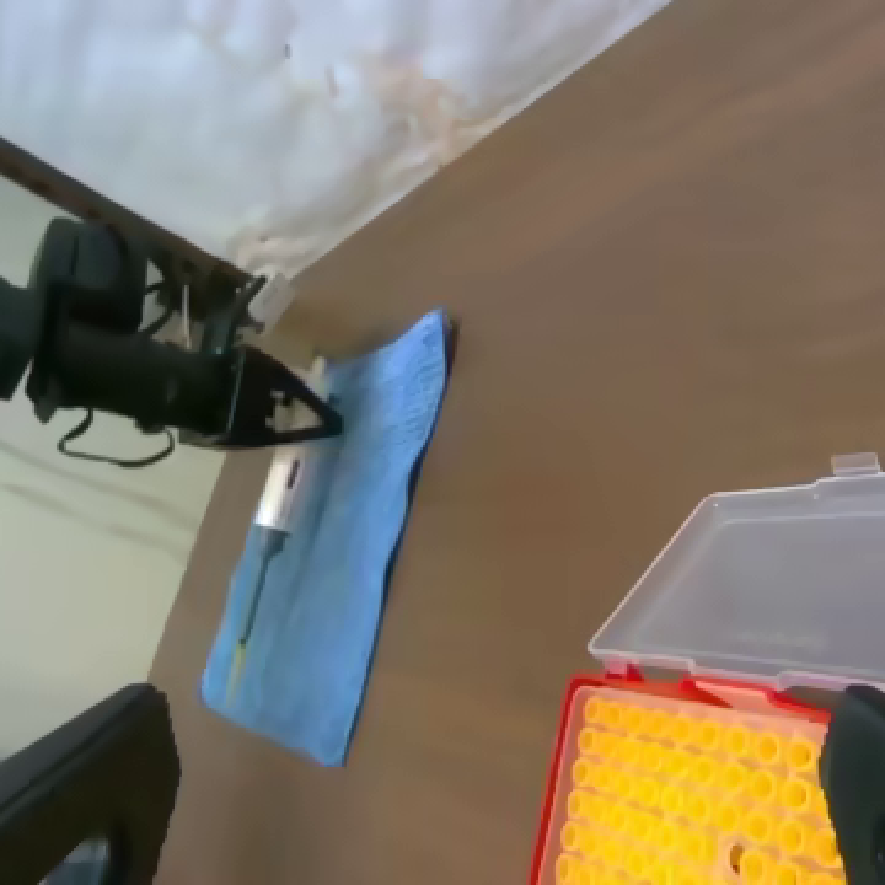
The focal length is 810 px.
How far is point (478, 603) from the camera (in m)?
0.421
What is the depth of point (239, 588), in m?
0.723
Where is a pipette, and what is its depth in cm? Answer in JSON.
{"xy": [279, 492], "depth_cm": 62.0}
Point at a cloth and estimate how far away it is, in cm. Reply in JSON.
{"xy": [340, 578], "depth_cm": 55.9}
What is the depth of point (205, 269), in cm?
103.6
